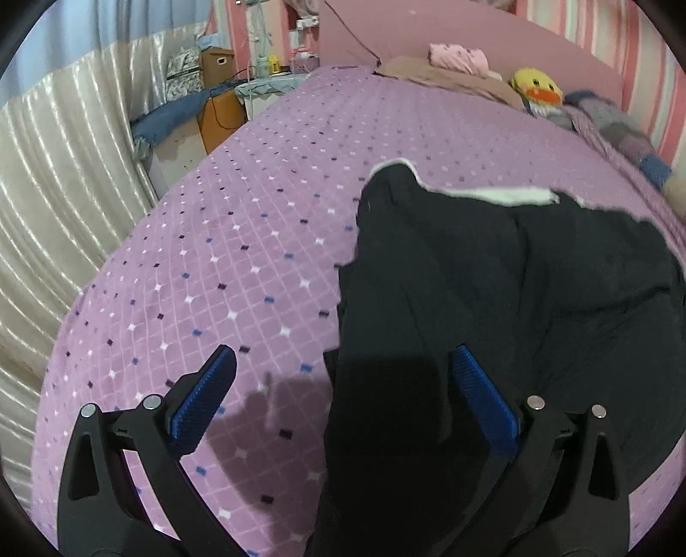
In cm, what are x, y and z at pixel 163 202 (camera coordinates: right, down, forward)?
(-24.1, -9.7, 28.9)

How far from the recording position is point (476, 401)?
0.081 metres

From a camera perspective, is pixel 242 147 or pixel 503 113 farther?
pixel 503 113

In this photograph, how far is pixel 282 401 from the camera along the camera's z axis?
5.58 inches

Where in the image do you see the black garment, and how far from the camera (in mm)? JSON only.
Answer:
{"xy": [492, 279], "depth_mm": 135}

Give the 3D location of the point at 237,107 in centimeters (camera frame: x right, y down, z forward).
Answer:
(-56.5, -89.8, 113.9)

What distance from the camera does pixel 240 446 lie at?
12.2cm

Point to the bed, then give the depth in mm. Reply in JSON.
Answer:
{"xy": [257, 239], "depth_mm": 231}

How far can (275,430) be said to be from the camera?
130 mm

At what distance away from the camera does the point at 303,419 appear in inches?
5.33

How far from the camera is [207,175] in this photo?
0.323 m

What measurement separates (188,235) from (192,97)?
50.04 inches

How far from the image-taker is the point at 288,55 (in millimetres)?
1106

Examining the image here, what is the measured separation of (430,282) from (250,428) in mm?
133

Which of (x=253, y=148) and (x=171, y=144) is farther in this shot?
(x=171, y=144)

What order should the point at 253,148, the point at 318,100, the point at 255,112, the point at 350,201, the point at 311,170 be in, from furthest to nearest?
the point at 255,112 > the point at 318,100 > the point at 253,148 > the point at 311,170 > the point at 350,201

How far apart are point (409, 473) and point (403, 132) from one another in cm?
46.7

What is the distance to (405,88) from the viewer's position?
0.686 m

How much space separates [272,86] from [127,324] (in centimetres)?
133.6
